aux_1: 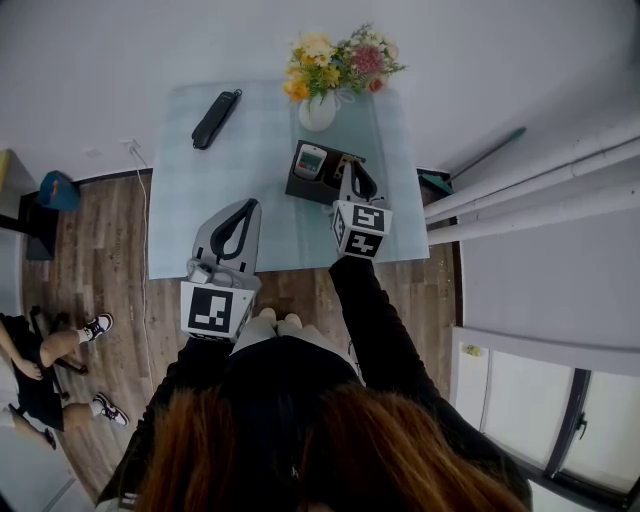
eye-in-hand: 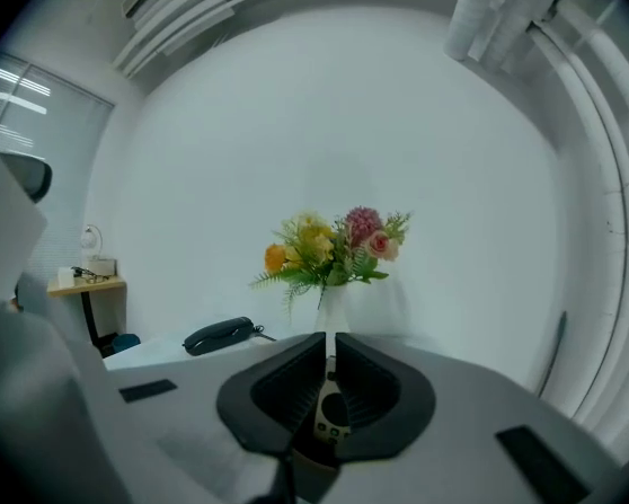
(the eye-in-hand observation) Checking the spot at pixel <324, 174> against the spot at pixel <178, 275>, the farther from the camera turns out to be the spot at pixel <178, 275>.
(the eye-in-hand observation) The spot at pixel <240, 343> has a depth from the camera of 0.427 m.
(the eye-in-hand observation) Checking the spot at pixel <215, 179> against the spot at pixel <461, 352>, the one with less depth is the spot at pixel <461, 352>.
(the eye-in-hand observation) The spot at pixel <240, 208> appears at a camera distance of 0.586 m.
